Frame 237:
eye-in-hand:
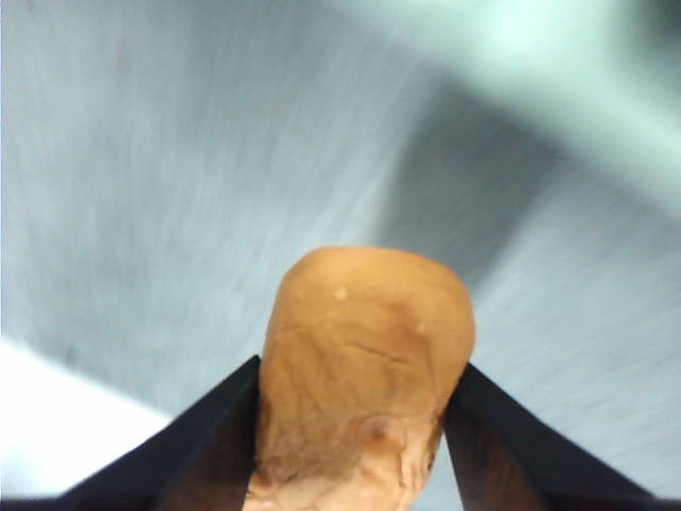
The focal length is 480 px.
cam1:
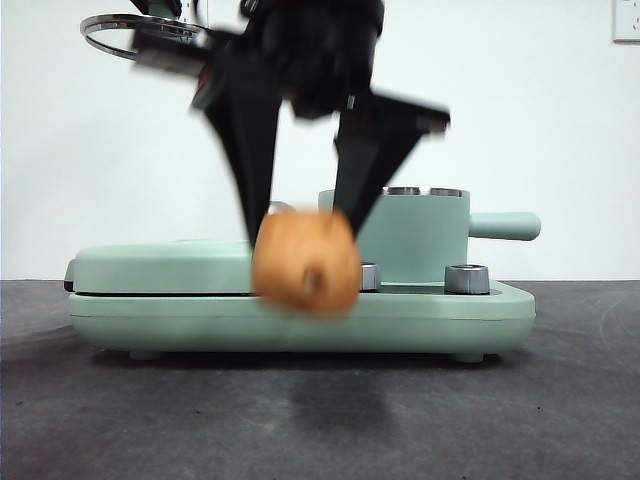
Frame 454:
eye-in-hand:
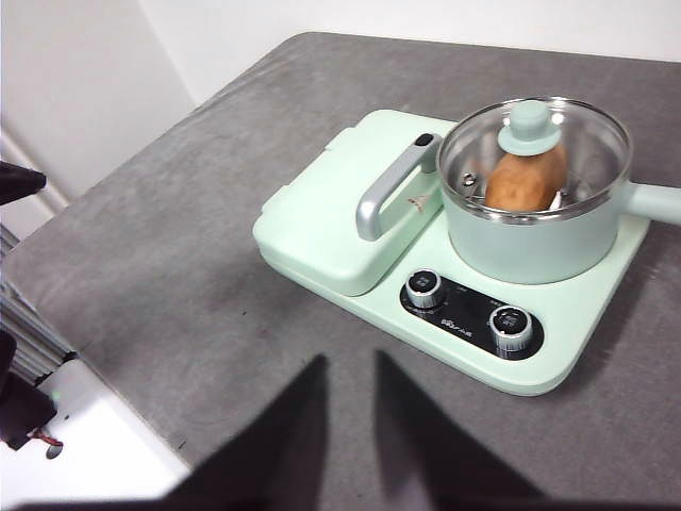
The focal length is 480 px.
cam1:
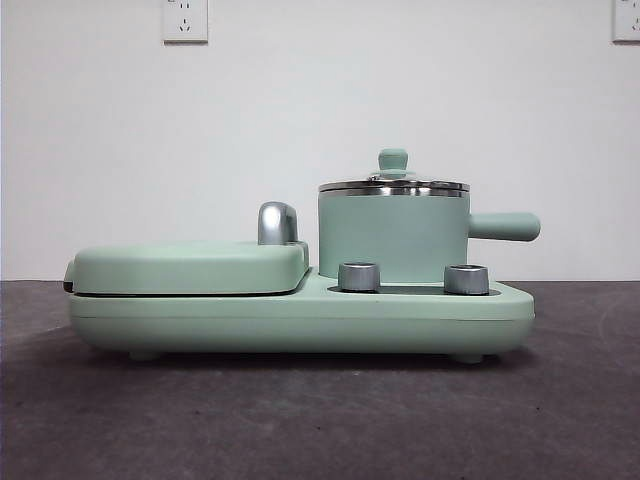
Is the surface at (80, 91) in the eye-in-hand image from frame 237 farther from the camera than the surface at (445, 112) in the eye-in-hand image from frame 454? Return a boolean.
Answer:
False
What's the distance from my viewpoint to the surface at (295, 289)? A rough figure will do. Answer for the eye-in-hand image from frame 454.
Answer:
About 23 inches.
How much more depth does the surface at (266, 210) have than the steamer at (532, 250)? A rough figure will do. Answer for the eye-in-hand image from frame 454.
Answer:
About 6 inches.
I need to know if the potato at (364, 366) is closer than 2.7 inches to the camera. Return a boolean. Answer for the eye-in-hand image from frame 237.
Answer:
False
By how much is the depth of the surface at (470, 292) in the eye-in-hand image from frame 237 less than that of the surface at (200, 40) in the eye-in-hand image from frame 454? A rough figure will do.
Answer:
46 inches.
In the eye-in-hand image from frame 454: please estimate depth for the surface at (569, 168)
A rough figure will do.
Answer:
About 17 inches.
